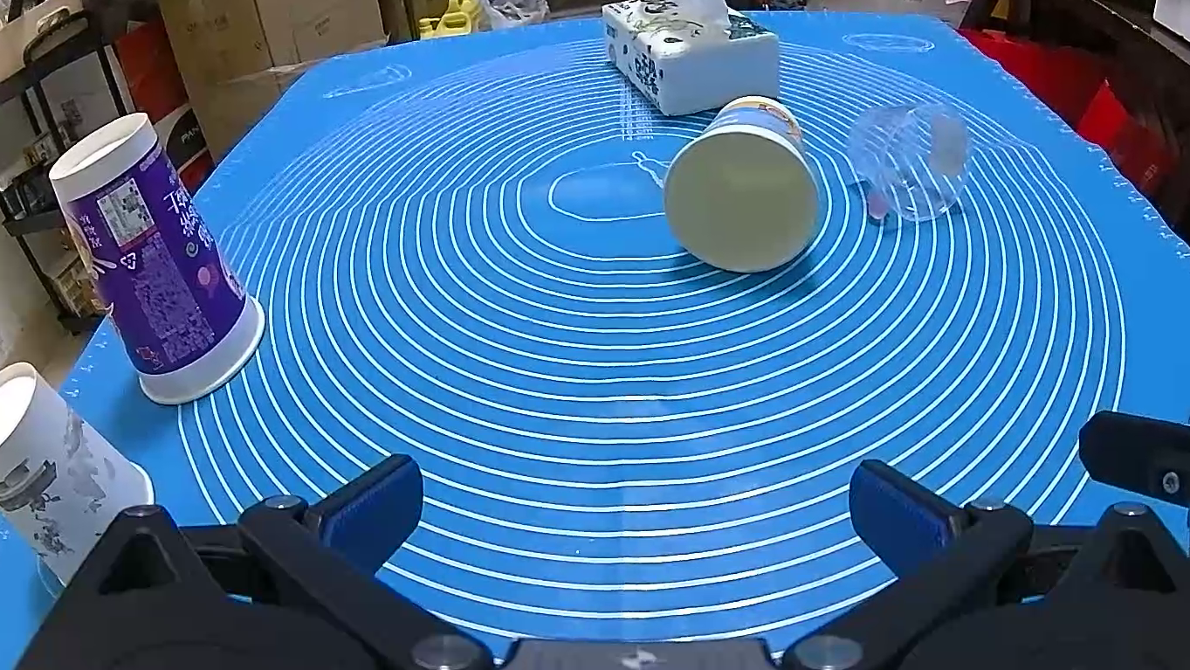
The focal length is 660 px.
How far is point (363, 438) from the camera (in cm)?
23.9
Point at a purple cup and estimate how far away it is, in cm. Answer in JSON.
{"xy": [155, 260], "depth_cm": 22.3}
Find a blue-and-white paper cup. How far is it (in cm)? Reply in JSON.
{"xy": [744, 191], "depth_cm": 27.6}
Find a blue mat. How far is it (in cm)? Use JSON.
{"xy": [552, 392], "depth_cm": 25.3}
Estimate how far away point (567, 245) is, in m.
0.325
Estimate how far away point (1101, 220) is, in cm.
31.8
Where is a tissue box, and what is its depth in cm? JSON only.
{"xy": [692, 56], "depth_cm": 39.9}
